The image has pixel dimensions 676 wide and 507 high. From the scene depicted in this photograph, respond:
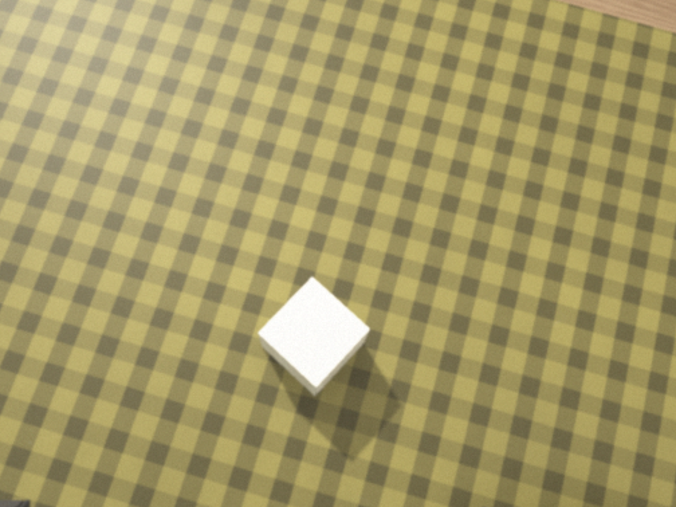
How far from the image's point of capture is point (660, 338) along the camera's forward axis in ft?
1.189

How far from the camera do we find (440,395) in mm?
350

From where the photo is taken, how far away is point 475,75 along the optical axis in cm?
39.8

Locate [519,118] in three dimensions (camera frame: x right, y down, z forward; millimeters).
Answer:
(92, -68, 392)

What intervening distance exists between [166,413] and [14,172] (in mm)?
140

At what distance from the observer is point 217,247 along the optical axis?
1.200 ft

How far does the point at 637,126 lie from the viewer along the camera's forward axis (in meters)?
0.394

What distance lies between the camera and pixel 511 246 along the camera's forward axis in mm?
372

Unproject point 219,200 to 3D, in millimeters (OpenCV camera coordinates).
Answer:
(-57, -26, 373)

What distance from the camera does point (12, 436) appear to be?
337 mm

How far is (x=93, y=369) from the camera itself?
0.347 meters

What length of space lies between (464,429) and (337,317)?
0.264ft

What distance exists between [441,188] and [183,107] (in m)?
0.135

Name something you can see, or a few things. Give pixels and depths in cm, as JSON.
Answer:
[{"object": "block", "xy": [313, 335], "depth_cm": 32.2}]
